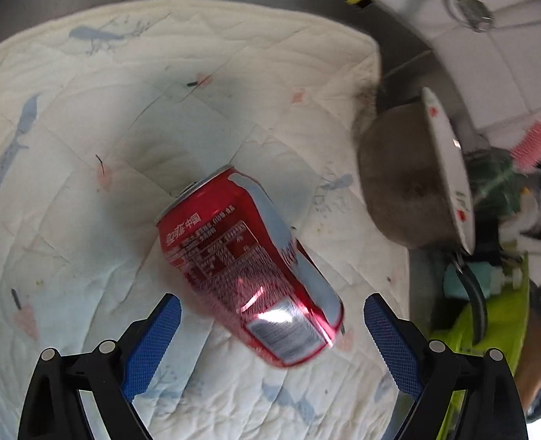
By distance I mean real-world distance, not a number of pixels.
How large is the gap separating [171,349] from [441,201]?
23.8 cm

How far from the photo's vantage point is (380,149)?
21.1 cm

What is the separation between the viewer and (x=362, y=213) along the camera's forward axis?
23.3cm

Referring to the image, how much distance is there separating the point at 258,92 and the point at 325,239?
0.144m

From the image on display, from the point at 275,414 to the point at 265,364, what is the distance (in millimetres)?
55

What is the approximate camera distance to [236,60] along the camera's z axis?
179 millimetres

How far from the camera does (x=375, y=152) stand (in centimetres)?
21.6

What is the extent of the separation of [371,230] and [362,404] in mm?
200

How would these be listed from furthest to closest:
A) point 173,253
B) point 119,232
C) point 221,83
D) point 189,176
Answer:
point 221,83, point 189,176, point 119,232, point 173,253

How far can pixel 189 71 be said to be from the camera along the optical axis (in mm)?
162

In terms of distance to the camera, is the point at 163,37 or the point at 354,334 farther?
the point at 354,334

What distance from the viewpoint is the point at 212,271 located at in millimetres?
97

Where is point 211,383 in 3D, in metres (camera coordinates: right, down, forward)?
(-0.042, 0.116, 0.138)

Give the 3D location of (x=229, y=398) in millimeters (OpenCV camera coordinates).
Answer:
(-31, 133, 141)

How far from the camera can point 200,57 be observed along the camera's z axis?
16.2cm

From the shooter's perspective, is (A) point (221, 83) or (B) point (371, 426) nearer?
(A) point (221, 83)

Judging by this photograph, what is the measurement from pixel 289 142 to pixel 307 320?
150 millimetres

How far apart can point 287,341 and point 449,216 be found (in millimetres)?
173

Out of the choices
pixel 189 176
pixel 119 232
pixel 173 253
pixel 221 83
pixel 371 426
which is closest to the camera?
pixel 173 253

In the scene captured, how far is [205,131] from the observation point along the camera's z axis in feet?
0.548

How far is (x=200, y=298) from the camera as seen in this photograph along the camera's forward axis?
0.345 ft

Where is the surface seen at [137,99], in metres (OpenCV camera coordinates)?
(-0.098, -0.090, 0.143)

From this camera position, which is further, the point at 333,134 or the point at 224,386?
the point at 333,134
